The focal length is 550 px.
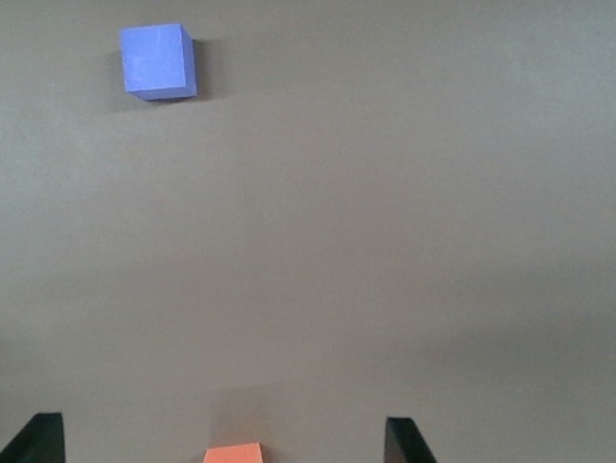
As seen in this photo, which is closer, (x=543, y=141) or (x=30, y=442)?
(x=30, y=442)

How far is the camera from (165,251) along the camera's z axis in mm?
584

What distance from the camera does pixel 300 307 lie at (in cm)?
59.7

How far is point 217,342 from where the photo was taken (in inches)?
23.52

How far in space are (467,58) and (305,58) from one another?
0.549 feet

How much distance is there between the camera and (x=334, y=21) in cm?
56.6

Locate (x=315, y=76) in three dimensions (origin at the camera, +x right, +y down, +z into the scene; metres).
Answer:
(0.007, -0.162, 0.571)

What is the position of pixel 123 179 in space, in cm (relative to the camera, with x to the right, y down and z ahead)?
(-20.0, -5.6, 57.4)

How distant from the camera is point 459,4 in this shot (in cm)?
56.9

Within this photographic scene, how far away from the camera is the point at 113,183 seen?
57.4 cm

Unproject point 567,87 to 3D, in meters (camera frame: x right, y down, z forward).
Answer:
(0.268, -0.149, 0.583)

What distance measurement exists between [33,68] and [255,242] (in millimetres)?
303

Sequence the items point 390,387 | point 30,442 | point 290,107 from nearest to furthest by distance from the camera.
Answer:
point 30,442 < point 290,107 < point 390,387

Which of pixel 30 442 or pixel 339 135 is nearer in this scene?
pixel 30 442

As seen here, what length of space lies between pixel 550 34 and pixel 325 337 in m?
0.394

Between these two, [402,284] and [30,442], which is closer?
[30,442]

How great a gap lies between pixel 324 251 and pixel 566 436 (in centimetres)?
34.0

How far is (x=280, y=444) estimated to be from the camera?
613 mm

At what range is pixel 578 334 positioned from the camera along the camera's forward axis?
61.1 centimetres

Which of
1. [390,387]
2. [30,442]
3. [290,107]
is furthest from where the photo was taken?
[390,387]

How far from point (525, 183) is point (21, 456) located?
56.5 cm

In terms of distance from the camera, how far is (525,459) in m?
0.624

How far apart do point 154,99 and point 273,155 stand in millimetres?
137
